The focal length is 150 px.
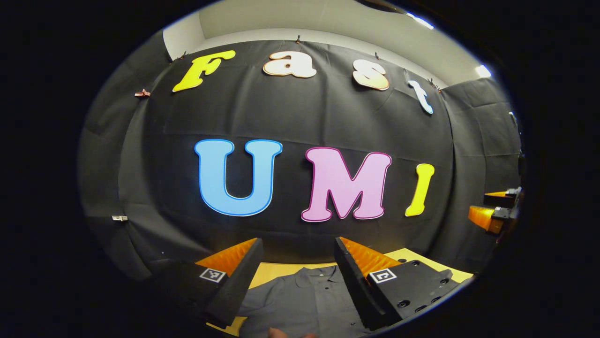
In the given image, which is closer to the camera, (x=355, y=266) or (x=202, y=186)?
(x=355, y=266)

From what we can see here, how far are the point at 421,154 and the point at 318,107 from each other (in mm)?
558

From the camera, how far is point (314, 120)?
1.705ft

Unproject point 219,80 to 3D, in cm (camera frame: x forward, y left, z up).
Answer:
(46.6, 34.4, 44.8)

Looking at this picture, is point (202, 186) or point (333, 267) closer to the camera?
point (202, 186)

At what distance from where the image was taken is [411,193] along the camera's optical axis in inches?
21.62

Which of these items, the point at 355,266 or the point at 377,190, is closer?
the point at 355,266

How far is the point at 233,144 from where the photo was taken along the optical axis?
1.600 ft

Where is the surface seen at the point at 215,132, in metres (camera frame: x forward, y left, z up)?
(0.478, 0.309, 0.165)

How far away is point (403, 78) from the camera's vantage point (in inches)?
22.17

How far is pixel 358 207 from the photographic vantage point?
0.535 metres

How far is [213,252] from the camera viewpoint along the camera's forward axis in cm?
56.4

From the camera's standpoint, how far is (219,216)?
49.9 cm

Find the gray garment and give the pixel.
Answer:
[300, 300]

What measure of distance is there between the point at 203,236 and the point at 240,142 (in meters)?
0.509

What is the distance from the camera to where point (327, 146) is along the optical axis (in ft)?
1.710

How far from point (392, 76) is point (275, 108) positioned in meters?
0.698

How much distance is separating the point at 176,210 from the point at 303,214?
56.2 centimetres
